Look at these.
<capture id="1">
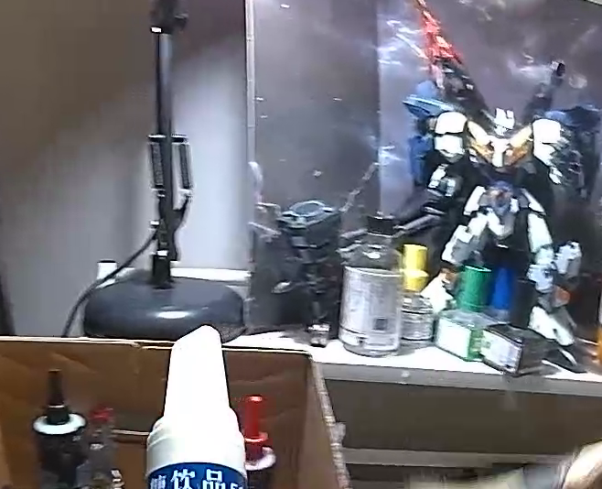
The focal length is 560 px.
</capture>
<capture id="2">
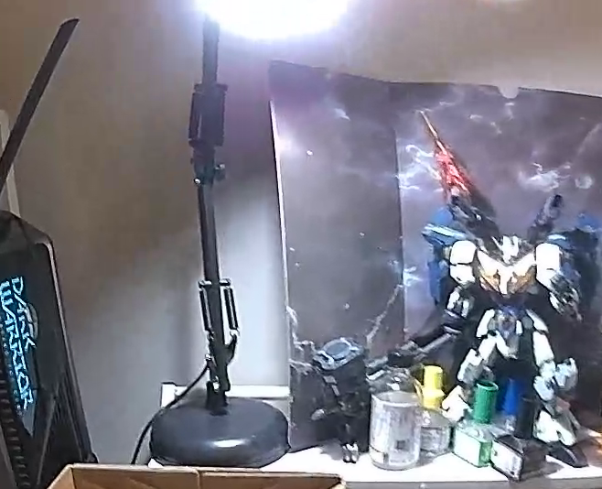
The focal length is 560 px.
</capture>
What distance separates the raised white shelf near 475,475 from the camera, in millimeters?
About 499 mm from the camera.
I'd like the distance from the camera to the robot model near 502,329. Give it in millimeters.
The robot model near 502,329 sits about 526 mm away.
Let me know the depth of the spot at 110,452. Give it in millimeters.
Estimated at 684 mm.
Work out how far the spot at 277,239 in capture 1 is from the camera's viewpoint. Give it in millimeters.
The spot at 277,239 in capture 1 sits about 484 mm away.
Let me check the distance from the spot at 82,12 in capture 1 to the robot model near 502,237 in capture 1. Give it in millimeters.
Just about 475 mm.
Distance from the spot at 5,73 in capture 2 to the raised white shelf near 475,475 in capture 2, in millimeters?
My estimate is 716 mm.
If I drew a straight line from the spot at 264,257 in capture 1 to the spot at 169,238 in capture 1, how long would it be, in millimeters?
I'd say 88 mm.
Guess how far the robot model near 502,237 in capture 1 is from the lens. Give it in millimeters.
That's 480 mm.
